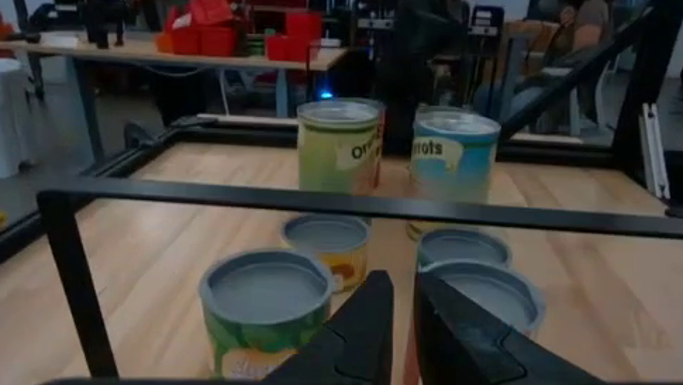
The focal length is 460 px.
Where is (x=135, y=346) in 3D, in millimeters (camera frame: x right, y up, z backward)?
(-145, -109, -325)

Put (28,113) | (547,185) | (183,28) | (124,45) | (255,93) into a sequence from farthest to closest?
(255,93), (28,113), (124,45), (183,28), (547,185)

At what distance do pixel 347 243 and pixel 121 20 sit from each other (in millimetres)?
2850

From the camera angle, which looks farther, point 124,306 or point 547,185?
point 547,185

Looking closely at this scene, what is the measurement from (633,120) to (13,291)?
82.0 centimetres

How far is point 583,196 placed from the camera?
2.000 ft

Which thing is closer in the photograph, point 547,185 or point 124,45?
point 547,185

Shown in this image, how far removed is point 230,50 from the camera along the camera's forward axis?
232.5 cm

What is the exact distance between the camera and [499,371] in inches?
2.34

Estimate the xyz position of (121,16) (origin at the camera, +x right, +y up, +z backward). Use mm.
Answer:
(-1234, 989, -2690)

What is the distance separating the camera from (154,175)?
639 mm

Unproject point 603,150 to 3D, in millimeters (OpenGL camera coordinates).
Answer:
(451, 73, -759)

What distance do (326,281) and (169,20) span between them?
241.8cm

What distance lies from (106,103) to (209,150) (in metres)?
4.14

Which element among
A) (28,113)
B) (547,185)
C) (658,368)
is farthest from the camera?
(28,113)

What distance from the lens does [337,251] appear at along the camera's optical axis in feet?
1.00

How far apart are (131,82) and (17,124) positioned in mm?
1589

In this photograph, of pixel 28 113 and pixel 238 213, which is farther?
pixel 28 113

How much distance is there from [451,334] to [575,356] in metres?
0.31

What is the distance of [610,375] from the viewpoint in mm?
304

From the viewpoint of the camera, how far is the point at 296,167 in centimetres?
68.7

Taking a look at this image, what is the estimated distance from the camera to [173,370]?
12.00 inches

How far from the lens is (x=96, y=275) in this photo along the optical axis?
0.41m
